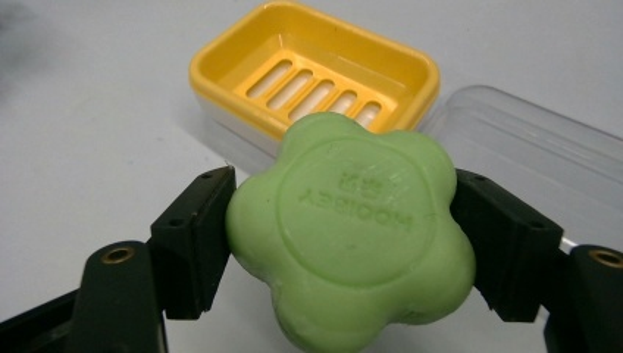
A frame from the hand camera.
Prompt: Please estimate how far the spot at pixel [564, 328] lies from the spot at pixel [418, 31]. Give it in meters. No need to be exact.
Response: Approximately 0.24 m

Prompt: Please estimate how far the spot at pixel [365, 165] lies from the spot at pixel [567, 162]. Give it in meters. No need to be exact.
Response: Approximately 0.18 m

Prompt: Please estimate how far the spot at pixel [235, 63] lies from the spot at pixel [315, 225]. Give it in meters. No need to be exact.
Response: Approximately 0.17 m

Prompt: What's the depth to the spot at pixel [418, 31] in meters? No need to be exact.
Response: Approximately 0.25 m

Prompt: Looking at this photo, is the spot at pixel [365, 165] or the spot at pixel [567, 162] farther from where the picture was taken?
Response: The spot at pixel [567, 162]

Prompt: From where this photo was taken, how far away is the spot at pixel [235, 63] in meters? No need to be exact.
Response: Approximately 0.21 m

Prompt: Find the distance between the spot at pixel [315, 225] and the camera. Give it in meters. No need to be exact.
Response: Approximately 0.07 m

